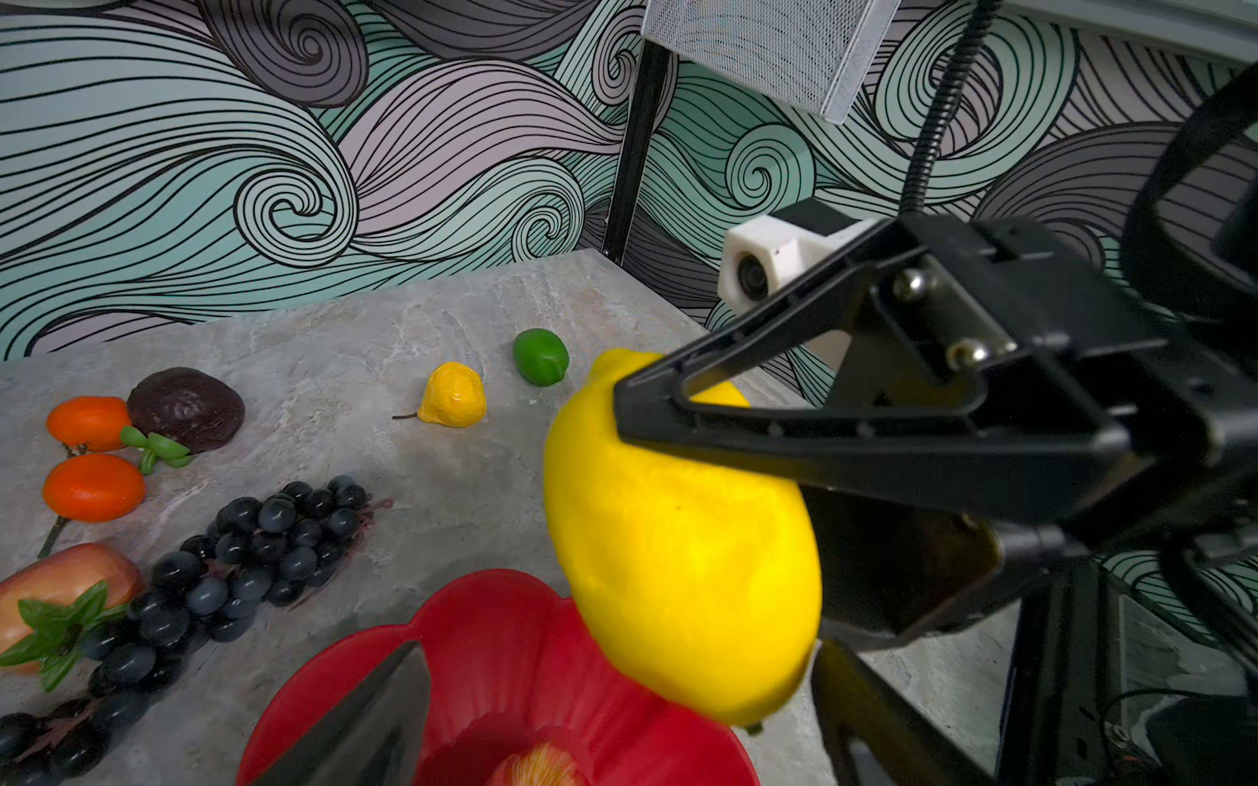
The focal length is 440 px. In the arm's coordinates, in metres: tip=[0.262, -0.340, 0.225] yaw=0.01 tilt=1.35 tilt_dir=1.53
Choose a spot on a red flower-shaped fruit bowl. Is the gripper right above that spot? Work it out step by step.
Red flower-shaped fruit bowl: pixel (526, 683)
Spot straight below the gripper: (616, 659)
Error right in the picture ~ -0.010 m
Error up in the picture ~ 0.067 m (as if seen from straight overhead; perspective puts the point's pixel below the landing spot)
Picture right, in the arm's axes = (cos(yaw), sin(yaw)) = (cos(0.01), sin(0.01)) = (1.000, 0.010)
Picture up, in the arm's axes = (-sin(yaw), cos(yaw)) = (-0.010, 1.000)
Move = error right * picture right + error up * picture up = -0.010 * (1.000, 0.010) + 0.067 * (-0.010, 1.000) = (-0.011, 0.067) m
Target = tip + move = (0.262, -0.340) + (-0.011, 0.067) = (0.251, -0.273) m
Length of the move = sqrt((-0.011)**2 + 0.067**2) = 0.068 m
Lined up (within 0.02 m)? 0.068 >= 0.02, so no
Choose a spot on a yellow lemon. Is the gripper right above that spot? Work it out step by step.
Yellow lemon: pixel (683, 542)
Spot straight below the gripper: (616, 659)
Error right in the picture ~ 0.008 m
Error up in the picture ~ 0.011 m
Picture right, in the arm's axes = (cos(yaw), sin(yaw)) = (cos(0.01), sin(0.01)) = (1.000, 0.010)
Picture up, in the arm's axes = (-sin(yaw), cos(yaw)) = (-0.010, 1.000)
Move = error right * picture right + error up * picture up = 0.008 * (1.000, 0.010) + 0.011 * (-0.010, 1.000) = (0.008, 0.011) m
Target = tip + move = (0.262, -0.340) + (0.008, 0.011) = (0.270, -0.329) m
Length of the move = sqrt(0.008**2 + 0.011**2) = 0.014 m
Lined up (within 0.02 m)? 0.014 < 0.02, so yes
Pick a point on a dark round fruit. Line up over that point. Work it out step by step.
Dark round fruit: pixel (133, 659)
Spot straight below the gripper: (616, 659)
Error right in the picture ~ -0.200 m
Error up in the picture ~ 0.053 m
Picture right, in the arm's axes = (cos(yaw), sin(yaw)) = (cos(0.01), sin(0.01)) = (1.000, 0.010)
Picture up, in the arm's axes = (-sin(yaw), cos(yaw)) = (-0.010, 1.000)
Move = error right * picture right + error up * picture up = -0.200 * (1.000, 0.010) + 0.053 * (-0.010, 1.000) = (-0.201, 0.051) m
Target = tip + move = (0.262, -0.340) + (-0.201, 0.051) = (0.061, -0.289) m
Length of the move = sqrt((-0.201)**2 + 0.051**2) = 0.207 m
Lined up before the move (within 0.02 m)? 0.207 >= 0.02, so no
